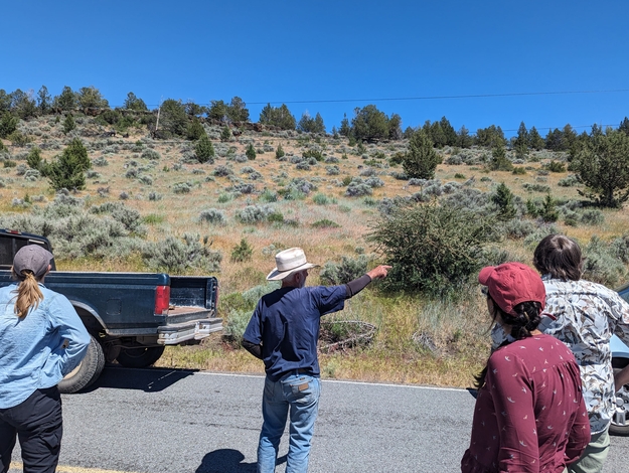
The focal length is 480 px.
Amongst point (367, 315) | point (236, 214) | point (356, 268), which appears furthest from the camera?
point (236, 214)

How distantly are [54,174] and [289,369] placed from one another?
2836cm

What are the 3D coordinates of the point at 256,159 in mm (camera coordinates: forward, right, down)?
(45671, -5488, -7243)

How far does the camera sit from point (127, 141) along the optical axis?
55.7 m

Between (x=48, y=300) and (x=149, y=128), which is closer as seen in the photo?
(x=48, y=300)

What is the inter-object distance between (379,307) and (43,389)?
7947mm

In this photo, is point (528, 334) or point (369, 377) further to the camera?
point (369, 377)

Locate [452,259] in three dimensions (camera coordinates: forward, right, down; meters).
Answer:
(11.26, 3.22, 0.53)

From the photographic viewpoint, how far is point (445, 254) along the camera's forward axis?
11.3 metres

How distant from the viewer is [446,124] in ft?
246

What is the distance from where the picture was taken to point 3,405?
8.94 ft

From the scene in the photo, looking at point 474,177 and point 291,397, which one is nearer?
point 291,397

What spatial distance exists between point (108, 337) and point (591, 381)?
5416 millimetres

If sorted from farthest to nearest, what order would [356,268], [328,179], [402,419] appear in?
[328,179], [356,268], [402,419]

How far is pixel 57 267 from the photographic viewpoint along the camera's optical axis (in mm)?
13790

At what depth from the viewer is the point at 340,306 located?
3477 millimetres

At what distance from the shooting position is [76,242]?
15.1 metres

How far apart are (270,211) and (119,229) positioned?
21.7 ft

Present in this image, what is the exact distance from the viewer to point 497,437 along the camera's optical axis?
190 cm

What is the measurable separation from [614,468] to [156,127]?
66744 millimetres

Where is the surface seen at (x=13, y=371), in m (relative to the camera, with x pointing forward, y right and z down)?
(2.78, -1.72, 0.77)

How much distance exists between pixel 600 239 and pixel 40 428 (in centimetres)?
1825

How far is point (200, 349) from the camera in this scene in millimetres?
8481
